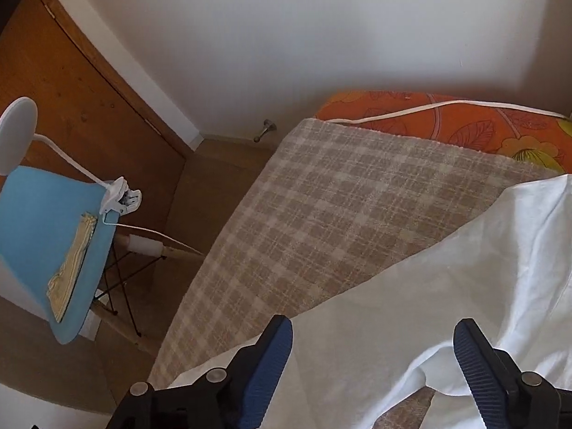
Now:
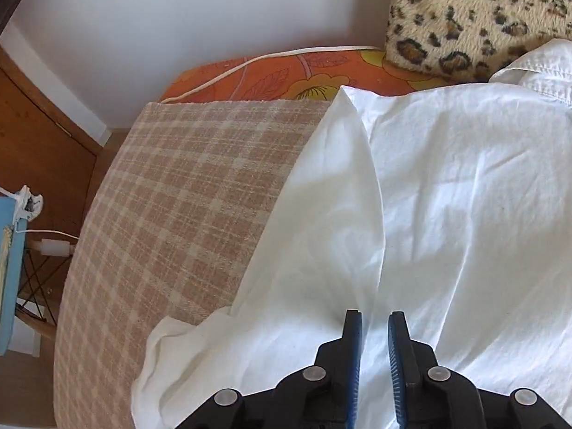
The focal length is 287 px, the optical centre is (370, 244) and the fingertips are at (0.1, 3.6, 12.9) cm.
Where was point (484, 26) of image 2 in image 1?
out of view
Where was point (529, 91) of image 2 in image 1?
out of view
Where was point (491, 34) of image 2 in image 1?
out of view
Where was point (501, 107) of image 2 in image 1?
out of view
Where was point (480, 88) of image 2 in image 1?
out of view
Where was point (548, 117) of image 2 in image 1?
out of view
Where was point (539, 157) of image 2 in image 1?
out of view
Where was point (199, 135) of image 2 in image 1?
[410, 172]
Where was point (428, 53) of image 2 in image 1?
out of view
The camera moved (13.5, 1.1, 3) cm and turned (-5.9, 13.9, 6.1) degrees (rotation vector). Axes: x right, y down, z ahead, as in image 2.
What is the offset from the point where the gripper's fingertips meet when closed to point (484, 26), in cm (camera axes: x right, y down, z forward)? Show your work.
Same point in image 1: out of view, so can't triangulate
Estimated depth ≈ 15.4 cm
Right of the camera ≈ 8.5 cm
Down from the camera ≈ -16.2 cm
Offset = (right, down, depth) − fingertips = (8.5, -16.2, 15.4) − (0.1, 3.6, 12.9) = (8.4, -19.8, 2.5) cm
Between the fingers? no
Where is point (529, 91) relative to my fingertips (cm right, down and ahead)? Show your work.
Same point in image 1: out of view, so can't triangulate
Estimated depth ≈ 15.5 cm
Right of the camera ≈ 11.0 cm
Down from the camera ≈ -10.6 cm
Offset = (right, down, depth) − fingertips = (11.0, -10.6, 15.5) − (0.1, 3.6, 12.9) = (10.9, -14.2, 2.6) cm
Between the fingers? no
